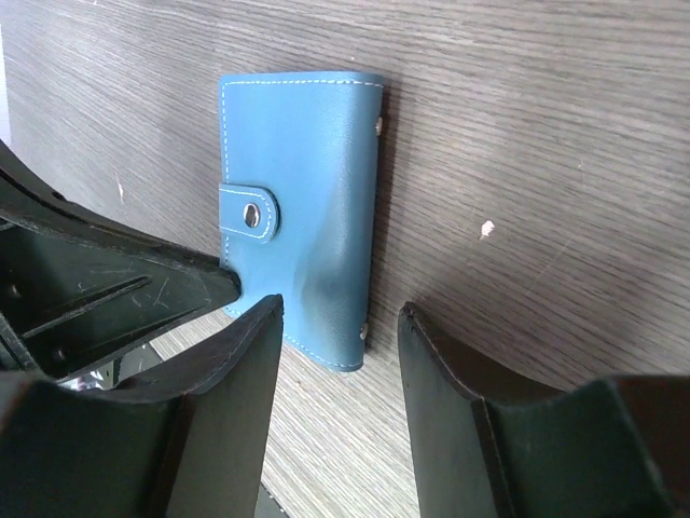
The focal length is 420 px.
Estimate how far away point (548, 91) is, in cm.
11.0
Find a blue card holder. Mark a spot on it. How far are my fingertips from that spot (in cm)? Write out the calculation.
Where the fingertips would meet: pixel (338, 309), depth ≈ 14.9 cm
Blue card holder: pixel (298, 130), depth ≈ 14.5 cm
Ahead = object depth - fingertip depth = 14.5 - 14.9 = -0.4 cm
Right of the fingertips ≈ -1.4 cm
Down from the fingertips ≈ -6.2 cm
Straight-line distance = √(ahead² + right² + down²) = √((-0.4)² + (-1.4)² + (-6.2)²) = 6.4 cm
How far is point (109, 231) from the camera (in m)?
0.168
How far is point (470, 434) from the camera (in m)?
0.064
